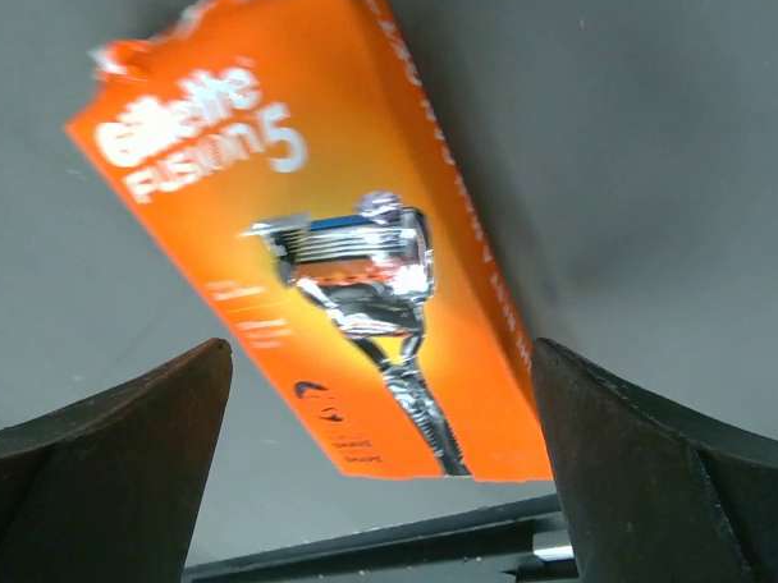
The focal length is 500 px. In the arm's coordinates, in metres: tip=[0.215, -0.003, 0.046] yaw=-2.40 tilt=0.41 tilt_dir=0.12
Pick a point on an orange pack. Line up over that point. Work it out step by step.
Orange pack: at (266, 134)
Where the gripper would land: (391, 326)
Gap right in the picture ≈ -0.033 m
Gap up in the picture ≈ 0.059 m
Picture right, in the arm's axes = (cos(yaw), sin(yaw)) = (cos(-2.40), sin(-2.40)) = (-0.737, -0.675)
Picture up, in the arm's axes = (-sin(yaw), cos(yaw)) = (0.675, -0.737)
Move = gap right × picture right + gap up × picture up = -0.033 × (-0.737, -0.675) + 0.059 × (0.675, -0.737) = (0.064, -0.021) m
New position = tip + move = (0.215, -0.003) + (0.064, -0.021) = (0.279, -0.024) m
Distance to move = √(0.064² + (-0.021)²) = 0.067 m
Lined up to begin with (within 0.02 m)? 0.067 ≥ 0.02, so no
